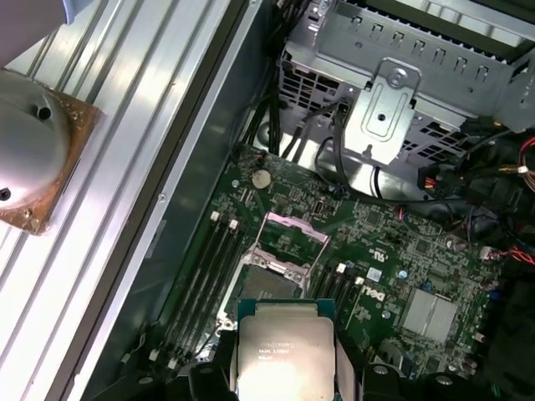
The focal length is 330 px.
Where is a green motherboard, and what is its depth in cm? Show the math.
Position in the image: (405, 288)
Edges: (192, 242), (469, 351)
Apparent span = sqrt((469 - 192)^2 + (351 - 242)^2) = 298 px
Physical span: about 30.2 cm
Depth = focal length * physical span / apparent span = 330 * 30.2 / 298 = 33.4 cm
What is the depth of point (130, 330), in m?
0.276
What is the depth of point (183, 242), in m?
0.319
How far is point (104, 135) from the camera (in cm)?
37.9
